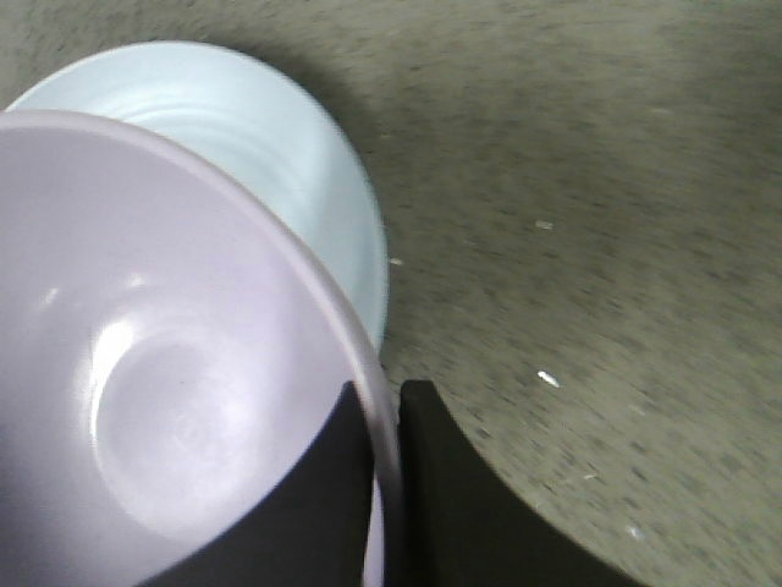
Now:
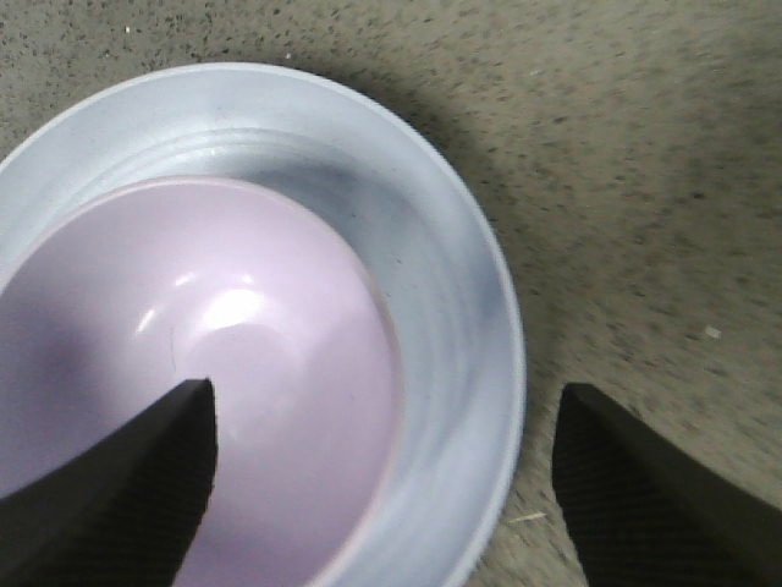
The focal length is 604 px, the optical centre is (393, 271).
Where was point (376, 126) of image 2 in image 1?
[265, 82]
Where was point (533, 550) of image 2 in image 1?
hidden
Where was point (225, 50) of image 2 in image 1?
[153, 37]
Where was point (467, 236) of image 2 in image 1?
[336, 159]
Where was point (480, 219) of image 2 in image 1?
[344, 144]
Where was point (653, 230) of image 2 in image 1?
[487, 146]
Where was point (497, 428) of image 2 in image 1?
[367, 300]
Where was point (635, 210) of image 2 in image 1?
[474, 133]
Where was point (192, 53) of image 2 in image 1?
[128, 41]
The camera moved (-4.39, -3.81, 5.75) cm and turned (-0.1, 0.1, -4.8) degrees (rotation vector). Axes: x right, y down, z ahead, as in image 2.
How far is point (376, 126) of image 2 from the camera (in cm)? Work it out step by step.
Match in image 1: (265, 82)
Lens distortion: small
With the camera's turn undone = (265, 82) rotated by (0.1, -0.1, 4.8) degrees = (280, 71)
Shift in x = 280 - 376 = -96 px
Pixels from centre = 280 - 393 = -113 px
Depth = (focal length * move right - pixels from centre * move ahead) / shift = (604 * (-4.39) - (-113) * 5.75) / (-96) = (-2651.56 - (-649.75)) / (-96) = -2001.81 / (-96) = 20.9 cm
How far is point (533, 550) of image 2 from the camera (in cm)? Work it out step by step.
Match in image 1: hidden, so can't triangulate
Depth: about 19.6 cm
